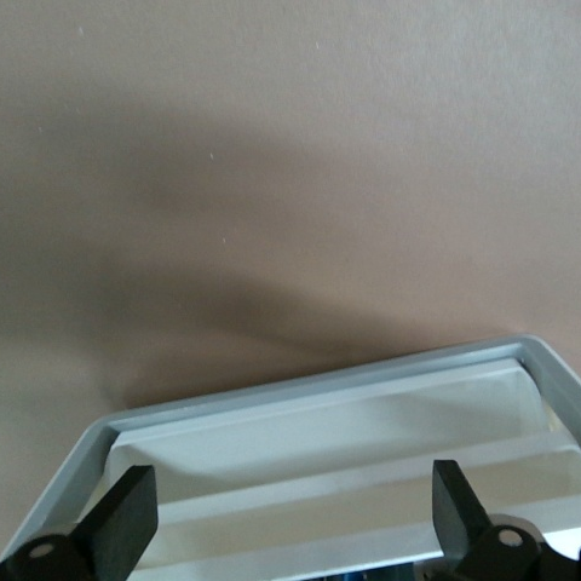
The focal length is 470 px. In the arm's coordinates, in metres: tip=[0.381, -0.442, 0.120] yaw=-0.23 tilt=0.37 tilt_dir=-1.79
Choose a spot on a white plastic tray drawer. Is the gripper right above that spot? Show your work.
White plastic tray drawer: pixel (335, 418)
Spot straight below the gripper: (306, 309)
Offset right in the picture ≈ 0.015 m
Offset up in the picture ≈ -0.057 m
Picture right, in the arm's axes = (cos(yaw), sin(yaw)) = (cos(-0.23), sin(-0.23)) = (0.974, -0.228)
Picture up, in the arm's axes = (-sin(yaw), cos(yaw)) = (0.228, 0.974)
Move = offset right × picture right + offset up × picture up = 0.015 × (0.974, -0.228) + (-0.057) × (0.228, 0.974) = (0.002, -0.059) m
New position = tip + move = (0.381, -0.442) + (0.002, -0.059) = (0.383, -0.501) m
Length of the move = √(0.002² + (-0.059)²) = 0.059 m
Lined up (within 0.02 m)? 0.059 ≥ 0.02, so no
